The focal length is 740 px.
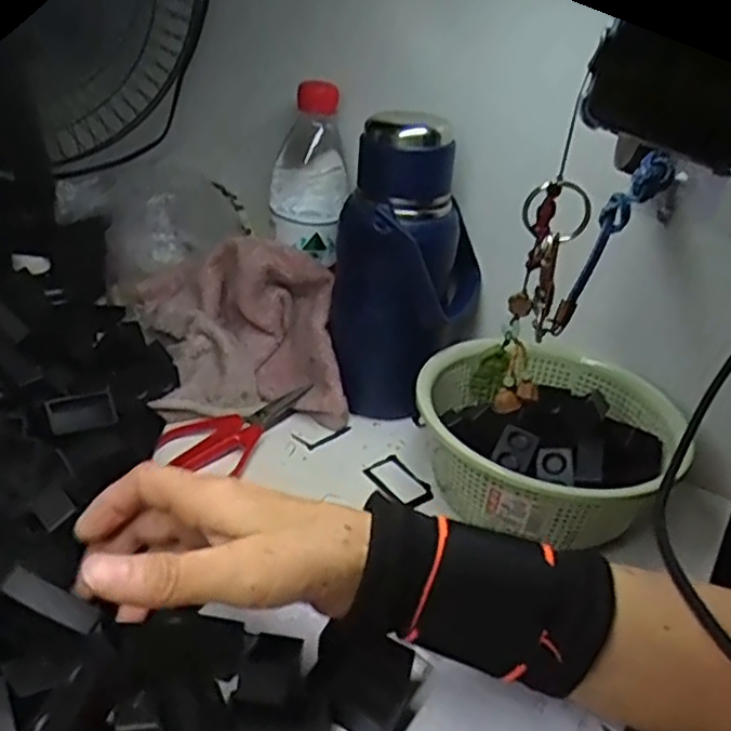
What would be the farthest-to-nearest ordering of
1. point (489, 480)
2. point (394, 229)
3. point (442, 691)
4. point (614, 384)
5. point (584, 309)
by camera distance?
point (584, 309) > point (614, 384) > point (394, 229) > point (489, 480) > point (442, 691)

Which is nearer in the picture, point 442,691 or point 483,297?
point 442,691

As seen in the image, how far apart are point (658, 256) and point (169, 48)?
1.483 ft

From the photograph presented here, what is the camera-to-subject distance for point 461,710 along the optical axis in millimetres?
344

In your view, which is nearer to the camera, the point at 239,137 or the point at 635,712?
the point at 635,712

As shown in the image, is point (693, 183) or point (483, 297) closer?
point (693, 183)

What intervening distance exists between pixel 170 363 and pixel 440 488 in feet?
0.742

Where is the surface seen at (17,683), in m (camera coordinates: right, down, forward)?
(-0.140, 0.128, 0.299)

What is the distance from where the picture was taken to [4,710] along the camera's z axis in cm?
27.4

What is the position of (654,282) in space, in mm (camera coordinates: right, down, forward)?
(218, -62, 559)

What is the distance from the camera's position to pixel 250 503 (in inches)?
12.03

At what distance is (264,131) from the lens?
662mm

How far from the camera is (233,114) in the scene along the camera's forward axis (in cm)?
66.8

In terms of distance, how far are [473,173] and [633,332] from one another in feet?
0.696

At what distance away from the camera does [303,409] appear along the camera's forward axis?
57.0cm

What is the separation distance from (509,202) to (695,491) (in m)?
0.266

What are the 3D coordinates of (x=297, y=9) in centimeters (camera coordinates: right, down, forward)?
(-5.5, -28.9, 60.3)

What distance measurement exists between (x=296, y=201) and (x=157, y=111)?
156 millimetres

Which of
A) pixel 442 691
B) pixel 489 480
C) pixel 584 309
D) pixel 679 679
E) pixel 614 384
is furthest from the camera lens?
pixel 584 309

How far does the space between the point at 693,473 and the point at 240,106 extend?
0.489 meters

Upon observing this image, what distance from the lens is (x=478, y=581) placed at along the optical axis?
31.0cm

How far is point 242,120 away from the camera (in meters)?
0.664

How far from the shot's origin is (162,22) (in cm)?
66.3
